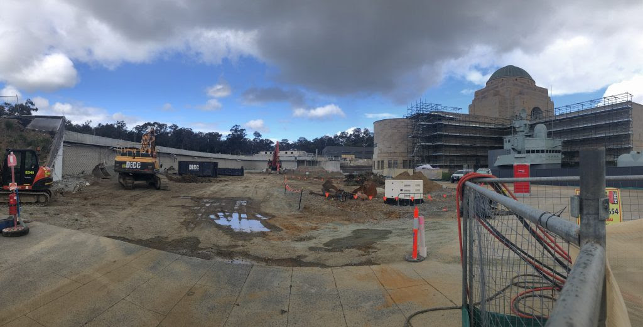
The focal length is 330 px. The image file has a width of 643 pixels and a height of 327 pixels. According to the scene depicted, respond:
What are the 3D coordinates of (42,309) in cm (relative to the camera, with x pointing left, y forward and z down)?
(387, 456, 202)

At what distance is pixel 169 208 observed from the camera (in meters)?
15.1

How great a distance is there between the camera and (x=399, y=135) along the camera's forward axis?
7150cm

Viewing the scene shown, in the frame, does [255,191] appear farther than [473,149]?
No

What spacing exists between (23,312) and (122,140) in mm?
35486

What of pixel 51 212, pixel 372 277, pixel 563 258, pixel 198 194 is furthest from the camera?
pixel 198 194

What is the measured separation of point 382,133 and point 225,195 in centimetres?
5545

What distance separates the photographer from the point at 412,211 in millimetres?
15406

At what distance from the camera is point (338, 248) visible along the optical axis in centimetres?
842

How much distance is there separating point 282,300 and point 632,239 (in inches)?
165

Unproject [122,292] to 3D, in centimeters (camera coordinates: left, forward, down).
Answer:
(308, 510, 201)

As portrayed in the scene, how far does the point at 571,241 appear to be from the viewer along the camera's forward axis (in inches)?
64.3

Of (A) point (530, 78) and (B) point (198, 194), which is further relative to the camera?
(A) point (530, 78)

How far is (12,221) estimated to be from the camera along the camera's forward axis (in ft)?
24.7

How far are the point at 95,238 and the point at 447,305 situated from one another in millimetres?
7387

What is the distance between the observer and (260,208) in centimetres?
1692

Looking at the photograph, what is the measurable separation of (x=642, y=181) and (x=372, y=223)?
32.3 feet

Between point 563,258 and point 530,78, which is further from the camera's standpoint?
point 530,78

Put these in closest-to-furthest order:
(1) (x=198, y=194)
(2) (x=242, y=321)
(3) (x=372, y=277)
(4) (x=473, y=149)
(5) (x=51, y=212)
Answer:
(2) (x=242, y=321)
(3) (x=372, y=277)
(5) (x=51, y=212)
(1) (x=198, y=194)
(4) (x=473, y=149)

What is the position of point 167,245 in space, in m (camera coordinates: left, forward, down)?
(4.00, 8.55, 2.12)

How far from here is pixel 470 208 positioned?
10.7 ft

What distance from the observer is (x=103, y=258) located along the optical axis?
632 cm

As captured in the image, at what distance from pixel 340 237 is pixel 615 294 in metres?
8.69
